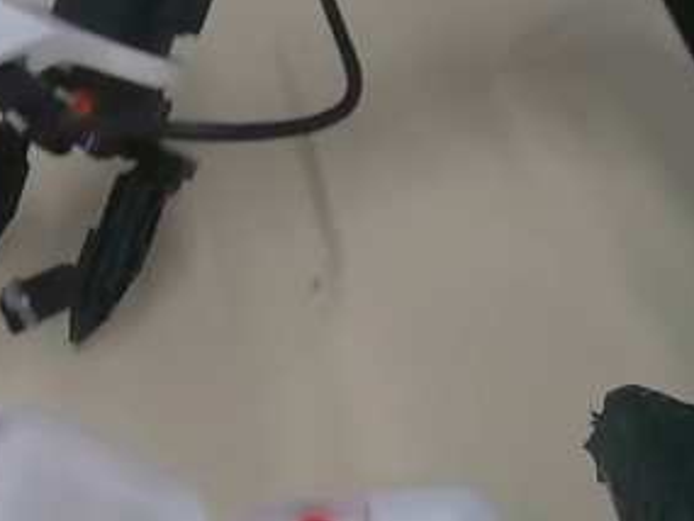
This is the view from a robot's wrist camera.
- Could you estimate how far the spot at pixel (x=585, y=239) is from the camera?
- It's about 37.9 centimetres away.
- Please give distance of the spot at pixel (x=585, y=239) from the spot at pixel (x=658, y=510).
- Roughly 29.5 centimetres.
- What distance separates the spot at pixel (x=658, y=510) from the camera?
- Around 9.1 centimetres.
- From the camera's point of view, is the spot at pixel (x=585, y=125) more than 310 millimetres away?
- yep
